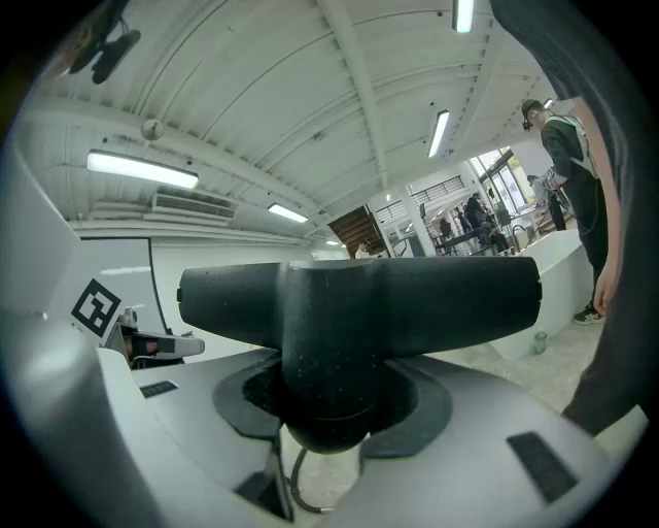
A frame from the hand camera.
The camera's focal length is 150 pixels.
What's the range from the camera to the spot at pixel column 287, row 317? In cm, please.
around 7.5 cm
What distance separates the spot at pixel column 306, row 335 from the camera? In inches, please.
around 2.7 in
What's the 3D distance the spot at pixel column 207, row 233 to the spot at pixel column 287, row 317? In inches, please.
around 120.7 in
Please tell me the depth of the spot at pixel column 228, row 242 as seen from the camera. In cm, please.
around 276.5 cm
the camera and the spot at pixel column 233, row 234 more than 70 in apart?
yes
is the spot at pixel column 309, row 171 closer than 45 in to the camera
no
